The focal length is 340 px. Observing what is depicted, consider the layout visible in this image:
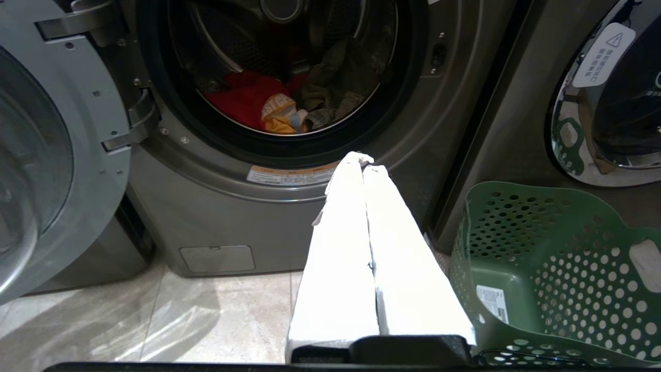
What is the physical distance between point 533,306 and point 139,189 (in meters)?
0.909

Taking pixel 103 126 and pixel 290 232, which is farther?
pixel 290 232

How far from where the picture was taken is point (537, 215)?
0.766m

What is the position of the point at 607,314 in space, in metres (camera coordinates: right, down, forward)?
(0.543, 0.240, 0.646)

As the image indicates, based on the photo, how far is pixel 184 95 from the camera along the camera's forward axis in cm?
54.2

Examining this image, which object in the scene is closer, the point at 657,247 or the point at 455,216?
the point at 657,247

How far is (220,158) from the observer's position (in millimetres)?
610

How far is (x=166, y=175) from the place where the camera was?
584 millimetres

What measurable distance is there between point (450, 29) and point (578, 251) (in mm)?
564

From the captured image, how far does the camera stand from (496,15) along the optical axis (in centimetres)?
47.2

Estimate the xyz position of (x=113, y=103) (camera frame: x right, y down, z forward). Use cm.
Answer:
(-27.4, -11.3, 43.3)

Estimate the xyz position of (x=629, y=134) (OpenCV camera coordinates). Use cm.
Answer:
(56.9, -10.7, 62.6)

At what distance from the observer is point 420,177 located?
67.8cm

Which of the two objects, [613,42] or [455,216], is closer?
[613,42]

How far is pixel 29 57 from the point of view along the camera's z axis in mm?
359

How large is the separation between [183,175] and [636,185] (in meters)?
0.937

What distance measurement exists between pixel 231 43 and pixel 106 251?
0.617 metres

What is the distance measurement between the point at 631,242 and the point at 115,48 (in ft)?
2.988

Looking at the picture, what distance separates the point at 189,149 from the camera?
586 millimetres

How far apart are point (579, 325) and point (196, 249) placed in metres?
0.831

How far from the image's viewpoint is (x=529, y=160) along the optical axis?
660 millimetres
